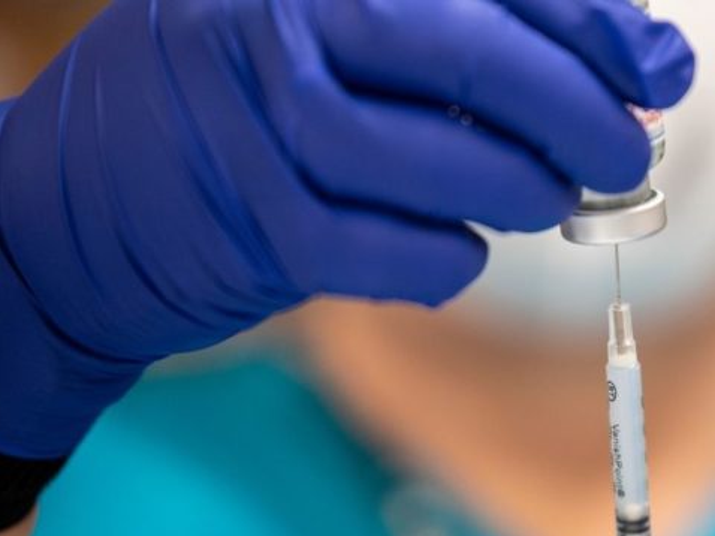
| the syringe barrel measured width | 0.6cm. |
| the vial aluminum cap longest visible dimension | 2.0cm. |
